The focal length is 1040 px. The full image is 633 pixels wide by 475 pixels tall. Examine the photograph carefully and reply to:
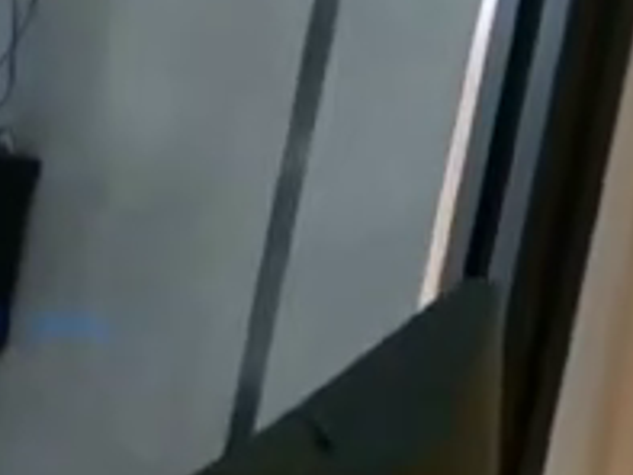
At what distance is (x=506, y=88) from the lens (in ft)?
0.645

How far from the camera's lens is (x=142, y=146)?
87.82 inches

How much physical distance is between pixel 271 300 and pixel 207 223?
252 mm

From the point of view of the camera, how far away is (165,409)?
6.884 ft

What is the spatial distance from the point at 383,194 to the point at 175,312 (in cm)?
63.2

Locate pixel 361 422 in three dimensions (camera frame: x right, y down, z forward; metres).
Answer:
(0.003, 0.013, 0.075)

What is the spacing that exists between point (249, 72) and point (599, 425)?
1775mm

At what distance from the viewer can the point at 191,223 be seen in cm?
206.0

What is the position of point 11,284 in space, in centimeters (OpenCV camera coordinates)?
(-66.6, 9.8, 261.0)

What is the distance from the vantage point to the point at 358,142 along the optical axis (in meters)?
1.663

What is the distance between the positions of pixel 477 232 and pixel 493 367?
0.345 feet

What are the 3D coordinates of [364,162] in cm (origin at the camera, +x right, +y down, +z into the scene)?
(7.9, -11.8, 164.5)

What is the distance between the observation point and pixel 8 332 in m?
2.698

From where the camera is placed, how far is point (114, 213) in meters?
2.316

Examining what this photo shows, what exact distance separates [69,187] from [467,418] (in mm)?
2472

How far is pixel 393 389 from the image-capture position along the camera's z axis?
0.080m

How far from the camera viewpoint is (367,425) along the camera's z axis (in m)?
0.074
